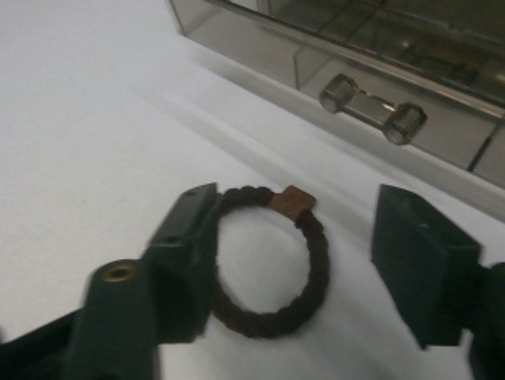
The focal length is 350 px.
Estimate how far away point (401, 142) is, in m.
0.110
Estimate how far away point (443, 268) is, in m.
0.067
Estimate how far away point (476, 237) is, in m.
0.138
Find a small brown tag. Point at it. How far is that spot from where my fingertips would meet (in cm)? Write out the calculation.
Where the fingertips would meet: at (289, 213), depth ≈ 11.2 cm
Small brown tag: at (291, 202), depth ≈ 15.1 cm
Forward = object depth − fingertip depth = 15.1 − 11.2 = 3.9 cm
Right of the fingertips ≈ 0.4 cm
Down from the fingertips ≈ -0.3 cm
Total distance = √(forward² + right² + down²) = √(3.9² + 0.4² + (-0.3)²) = 3.9 cm
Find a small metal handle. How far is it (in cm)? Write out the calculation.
Position in the image: (401, 119)
Edge pixels: (326, 85), (417, 130)
Size in the image = √((417 − 326)² + (130 − 85)²) = 102 px
True size ≈ 3.4 cm
Distance = focal length × true size / size in the image = 350 × 3.4 / 102 = 11.7 cm
